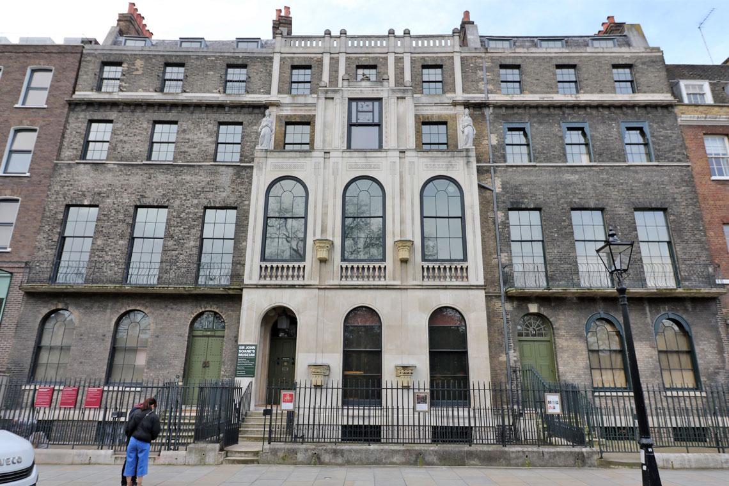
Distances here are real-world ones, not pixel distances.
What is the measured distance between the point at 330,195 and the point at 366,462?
9.64m

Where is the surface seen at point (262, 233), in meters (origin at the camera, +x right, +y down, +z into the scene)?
(-3.99, -0.39, 16.09)

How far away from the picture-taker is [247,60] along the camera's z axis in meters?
20.4

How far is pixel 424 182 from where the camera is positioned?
16.6 metres

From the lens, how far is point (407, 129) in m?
17.4

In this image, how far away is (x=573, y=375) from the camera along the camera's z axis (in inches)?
619

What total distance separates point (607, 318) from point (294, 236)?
12789 millimetres

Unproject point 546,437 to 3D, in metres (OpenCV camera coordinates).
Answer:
(5.56, 5.95, 12.58)

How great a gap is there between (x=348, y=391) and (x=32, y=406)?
9243mm

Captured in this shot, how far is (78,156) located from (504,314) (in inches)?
781

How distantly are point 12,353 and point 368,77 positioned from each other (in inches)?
735

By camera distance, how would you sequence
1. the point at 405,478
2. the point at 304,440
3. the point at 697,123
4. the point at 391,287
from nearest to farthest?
the point at 405,478 < the point at 304,440 < the point at 391,287 < the point at 697,123

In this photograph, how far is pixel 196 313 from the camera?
16516 mm

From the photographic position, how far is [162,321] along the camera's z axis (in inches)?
647

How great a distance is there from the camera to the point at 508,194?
1806 centimetres

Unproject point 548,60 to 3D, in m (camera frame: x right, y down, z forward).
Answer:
(9.02, -8.93, 20.14)

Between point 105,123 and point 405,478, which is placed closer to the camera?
point 405,478

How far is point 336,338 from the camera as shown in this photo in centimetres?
1473

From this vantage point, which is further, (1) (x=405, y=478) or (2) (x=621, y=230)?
(2) (x=621, y=230)

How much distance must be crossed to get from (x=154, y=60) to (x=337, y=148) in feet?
36.0

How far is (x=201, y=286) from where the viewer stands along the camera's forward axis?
54.3 ft

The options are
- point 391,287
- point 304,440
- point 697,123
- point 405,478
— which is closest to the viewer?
point 405,478

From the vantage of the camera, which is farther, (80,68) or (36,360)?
(80,68)
